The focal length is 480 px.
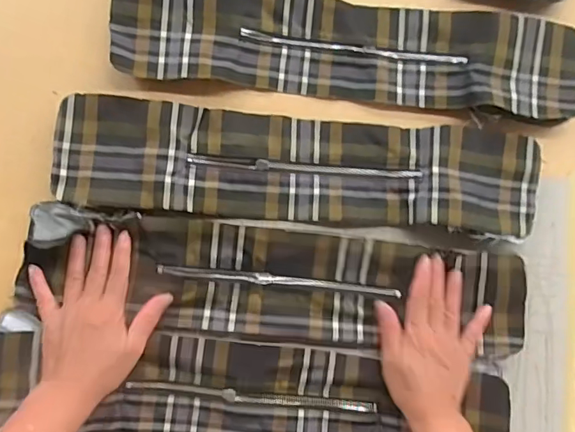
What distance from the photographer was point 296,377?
19.93 inches

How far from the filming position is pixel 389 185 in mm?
542

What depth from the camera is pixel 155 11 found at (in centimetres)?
51.8

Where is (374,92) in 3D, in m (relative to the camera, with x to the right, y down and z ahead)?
(0.099, -0.141, 0.547)

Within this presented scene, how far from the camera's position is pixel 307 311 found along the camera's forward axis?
516 millimetres

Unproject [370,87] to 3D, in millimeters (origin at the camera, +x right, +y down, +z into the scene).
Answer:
(95, -147, 546)

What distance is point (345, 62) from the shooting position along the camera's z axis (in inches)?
21.38

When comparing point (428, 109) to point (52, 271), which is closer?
point (52, 271)

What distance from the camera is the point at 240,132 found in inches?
20.77

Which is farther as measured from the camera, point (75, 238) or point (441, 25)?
point (441, 25)

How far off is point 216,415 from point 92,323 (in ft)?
0.52

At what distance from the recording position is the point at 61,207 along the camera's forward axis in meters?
0.49

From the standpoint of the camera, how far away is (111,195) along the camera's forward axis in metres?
0.49

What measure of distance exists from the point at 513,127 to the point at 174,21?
39.8cm

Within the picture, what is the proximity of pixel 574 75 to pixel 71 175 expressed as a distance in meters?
0.57

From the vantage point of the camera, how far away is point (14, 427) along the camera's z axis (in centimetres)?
38.1

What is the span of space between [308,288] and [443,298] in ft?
0.49

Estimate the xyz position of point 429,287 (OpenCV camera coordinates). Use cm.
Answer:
(15.4, 7.8, 51.7)

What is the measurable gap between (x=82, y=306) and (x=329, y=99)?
345 mm

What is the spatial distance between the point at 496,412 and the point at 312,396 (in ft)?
0.64

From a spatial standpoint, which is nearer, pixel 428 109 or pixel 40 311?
pixel 40 311
